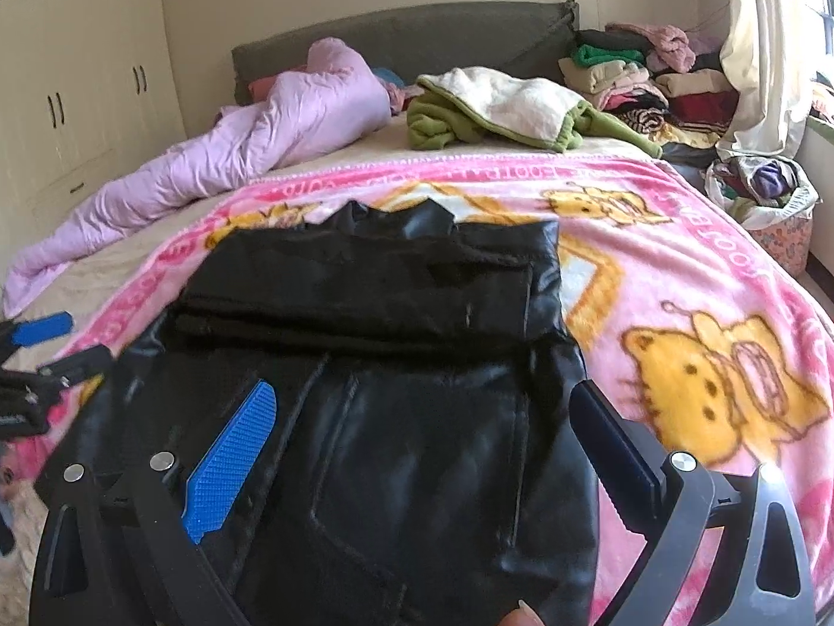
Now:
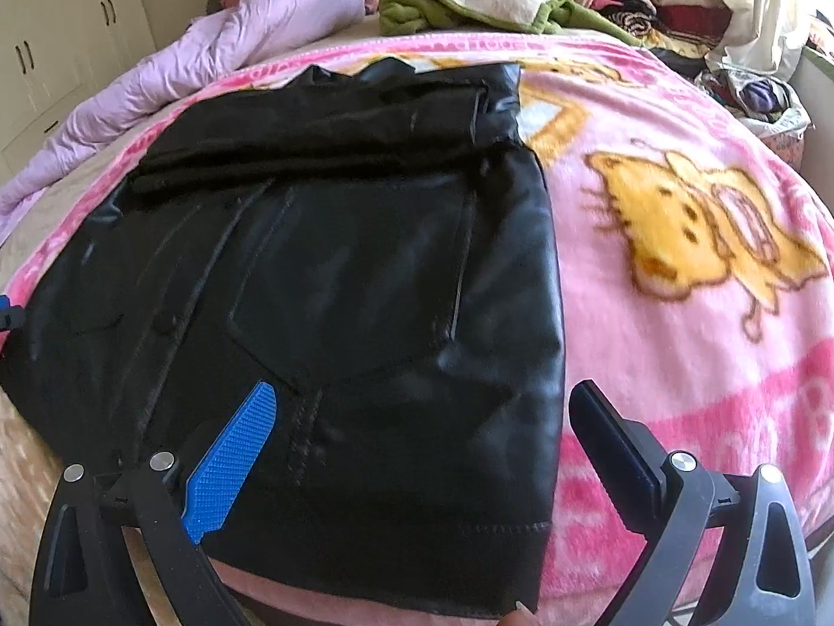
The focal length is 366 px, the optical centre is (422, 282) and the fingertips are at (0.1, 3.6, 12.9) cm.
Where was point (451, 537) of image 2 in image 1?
out of view
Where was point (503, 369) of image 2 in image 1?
[551, 565]
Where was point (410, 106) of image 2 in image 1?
[463, 294]
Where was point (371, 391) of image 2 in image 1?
[447, 586]
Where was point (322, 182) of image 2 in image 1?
[379, 367]
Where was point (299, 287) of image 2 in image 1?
[374, 493]
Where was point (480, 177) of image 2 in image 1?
[529, 373]
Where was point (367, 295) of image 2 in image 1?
[438, 505]
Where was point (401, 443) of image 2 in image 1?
[472, 621]
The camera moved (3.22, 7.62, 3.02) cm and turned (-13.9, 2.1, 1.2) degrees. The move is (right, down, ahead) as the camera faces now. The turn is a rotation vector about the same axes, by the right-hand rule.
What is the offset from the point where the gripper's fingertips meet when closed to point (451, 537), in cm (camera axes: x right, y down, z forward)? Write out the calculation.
Match in image 1: out of view, so can't triangulate
Estimated depth ≈ 11.1 cm
Right of the camera ≈ 1.1 cm
Down from the camera ≈ 9.4 cm
Offset = (right, down, depth) - fingertips = (1.1, 9.4, 11.1) - (0.1, 3.6, 12.9) = (1.0, 5.8, -1.8) cm
Between the fingers? no
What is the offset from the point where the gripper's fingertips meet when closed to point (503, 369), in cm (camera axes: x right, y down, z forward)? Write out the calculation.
Match in image 1: (551, 565)
Lens distortion: too large to triangulate
Estimated depth ≈ 14.8 cm
Right of the camera = (x - centre x) * depth / focal length = (503 - 422) * 14.8 / 366 = 3.3 cm
Down from the camera = (y - centre y) * depth / focal length = (369 - 282) * 14.8 / 366 = 3.5 cm
Offset = (right, down, depth) - fingertips = (3.3, 3.5, 14.8) - (0.1, 3.6, 12.9) = (3.2, -0.1, 1.9) cm
Between the fingers? no
